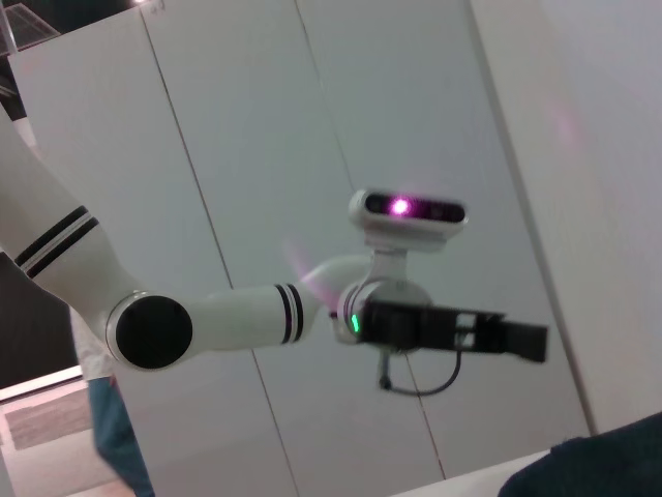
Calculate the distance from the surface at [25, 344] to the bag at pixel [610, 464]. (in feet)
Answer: 13.3
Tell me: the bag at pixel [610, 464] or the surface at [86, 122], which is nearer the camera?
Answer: bag at pixel [610, 464]
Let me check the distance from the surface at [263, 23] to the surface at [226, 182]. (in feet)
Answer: 1.3
